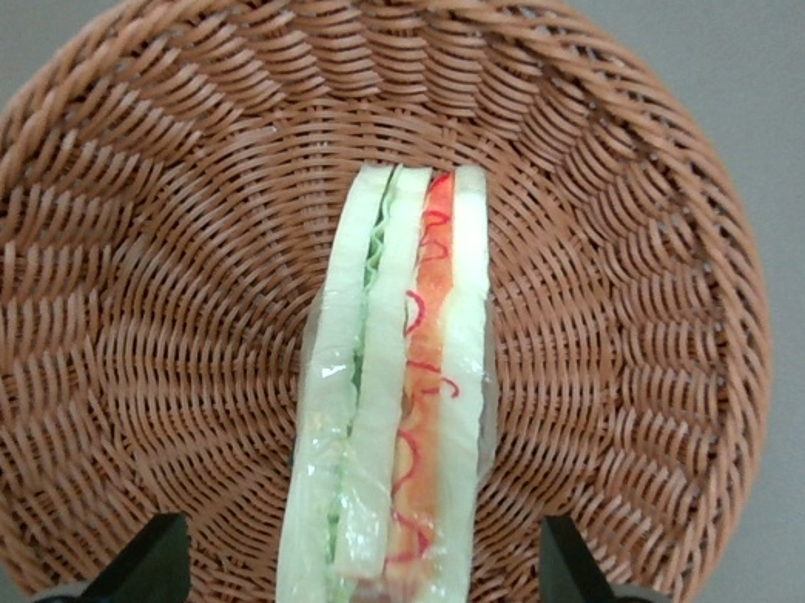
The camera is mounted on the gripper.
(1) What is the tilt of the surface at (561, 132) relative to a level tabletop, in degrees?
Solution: 66°
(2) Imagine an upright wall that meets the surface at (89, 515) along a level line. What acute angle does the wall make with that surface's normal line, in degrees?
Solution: 59°
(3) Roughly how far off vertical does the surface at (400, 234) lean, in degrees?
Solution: 50°
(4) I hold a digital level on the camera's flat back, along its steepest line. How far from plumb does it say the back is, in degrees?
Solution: 83°
